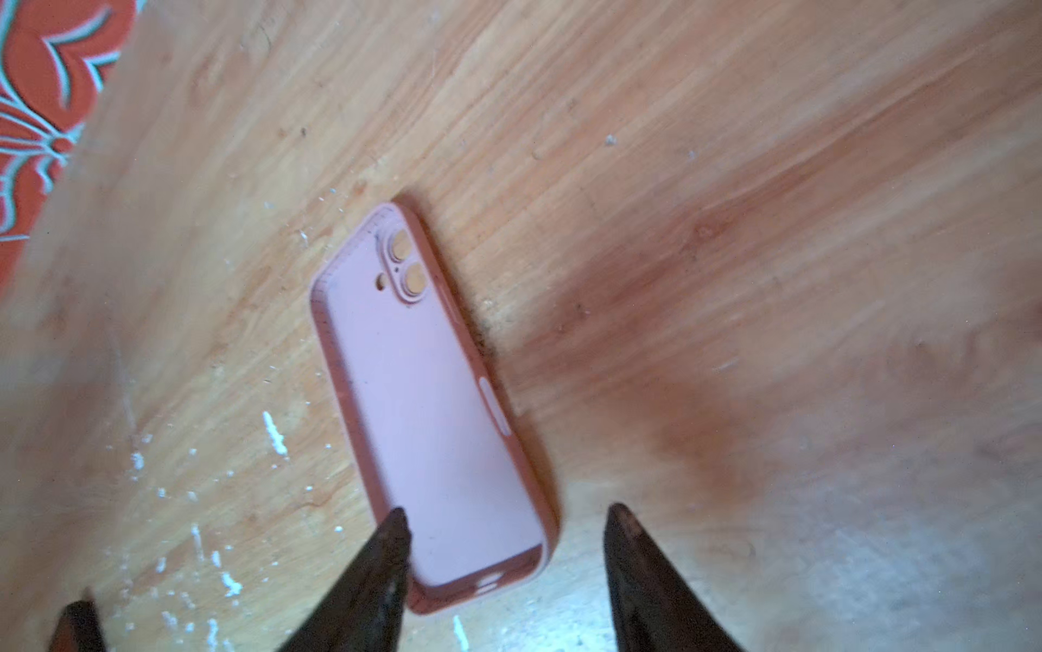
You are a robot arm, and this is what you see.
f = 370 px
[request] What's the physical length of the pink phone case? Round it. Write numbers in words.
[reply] fifteen centimetres
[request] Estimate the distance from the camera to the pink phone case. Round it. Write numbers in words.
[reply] fifteen centimetres
